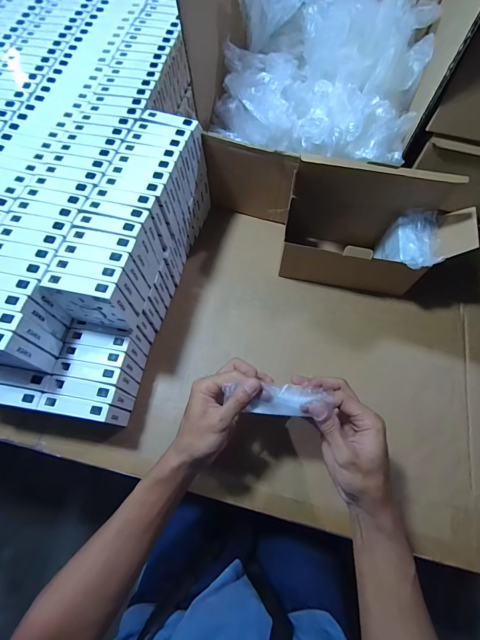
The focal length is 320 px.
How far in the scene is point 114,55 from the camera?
0.518 m

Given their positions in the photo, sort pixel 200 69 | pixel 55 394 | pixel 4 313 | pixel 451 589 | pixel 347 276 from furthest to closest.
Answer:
pixel 451 589
pixel 347 276
pixel 200 69
pixel 55 394
pixel 4 313

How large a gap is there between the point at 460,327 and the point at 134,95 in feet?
2.057

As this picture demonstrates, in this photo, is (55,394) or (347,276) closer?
(55,394)

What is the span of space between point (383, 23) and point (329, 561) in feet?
2.533

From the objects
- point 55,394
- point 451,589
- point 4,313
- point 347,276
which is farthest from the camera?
point 451,589

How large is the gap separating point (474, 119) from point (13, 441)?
0.723 m

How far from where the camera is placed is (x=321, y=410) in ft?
1.064

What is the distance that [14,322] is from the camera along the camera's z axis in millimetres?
333

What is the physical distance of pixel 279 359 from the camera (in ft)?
1.619

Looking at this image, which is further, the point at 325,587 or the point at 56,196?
the point at 325,587

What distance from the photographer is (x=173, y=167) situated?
0.431m

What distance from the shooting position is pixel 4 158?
0.433 metres

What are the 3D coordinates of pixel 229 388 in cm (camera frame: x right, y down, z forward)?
(-1.1, 7.4, 34.2)

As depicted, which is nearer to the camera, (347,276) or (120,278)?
(120,278)

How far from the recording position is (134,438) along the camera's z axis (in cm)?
45.3

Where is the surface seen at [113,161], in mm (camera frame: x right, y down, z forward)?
(-172, -215, 432)

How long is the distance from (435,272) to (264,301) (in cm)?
38.4

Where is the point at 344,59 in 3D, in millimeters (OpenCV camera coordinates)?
(151, -376, 458)

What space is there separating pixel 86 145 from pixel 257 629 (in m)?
0.662

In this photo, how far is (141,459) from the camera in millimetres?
442

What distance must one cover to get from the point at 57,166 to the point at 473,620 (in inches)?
59.97

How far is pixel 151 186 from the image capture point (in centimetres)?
41.0
